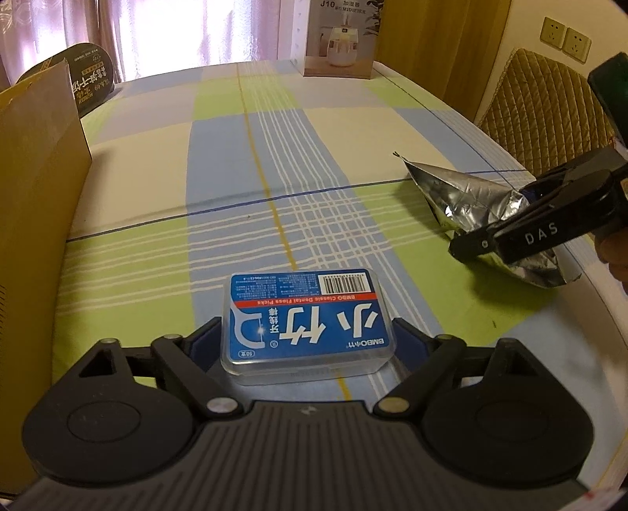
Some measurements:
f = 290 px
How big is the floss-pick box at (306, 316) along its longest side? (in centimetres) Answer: 8.1
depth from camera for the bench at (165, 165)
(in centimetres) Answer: 25.9
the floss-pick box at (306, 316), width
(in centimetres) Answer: 5.5
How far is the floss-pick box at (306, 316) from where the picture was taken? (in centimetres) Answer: 13.4
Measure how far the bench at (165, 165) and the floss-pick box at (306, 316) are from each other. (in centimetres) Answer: 22.1
